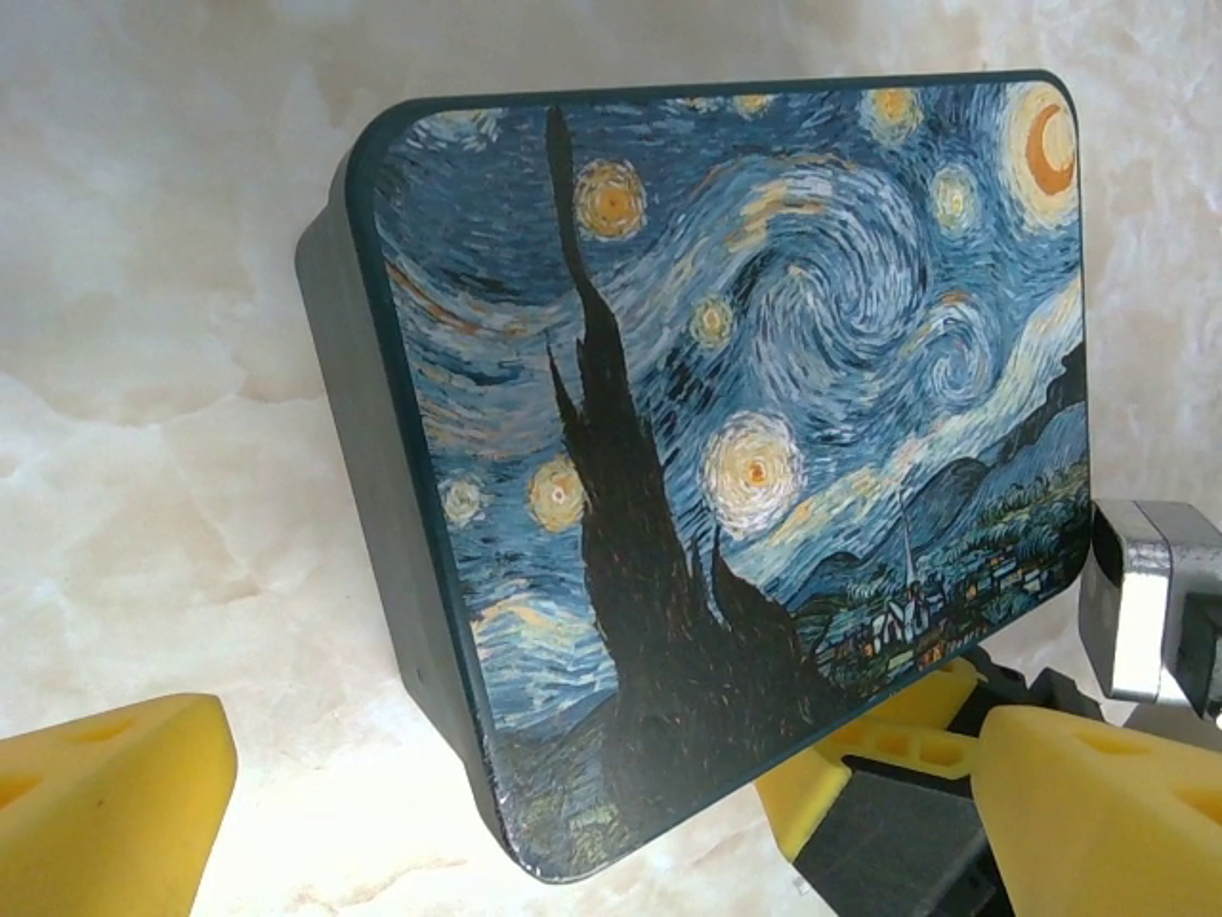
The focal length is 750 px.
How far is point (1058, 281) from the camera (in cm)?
18.1
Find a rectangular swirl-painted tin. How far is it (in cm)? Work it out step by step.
Position in the image: (707, 373)
Edges: (682, 91), (716, 797)
Apparent size = √((716 - 682)² + (797 - 91)²) = 707 px
Physical size ≈ 12.7 cm
Distance from the camera = focal length · physical size / apparent size = 750 · 12.7 / 707 = 13.5 cm
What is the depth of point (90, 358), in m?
0.15
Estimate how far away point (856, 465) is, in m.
0.15
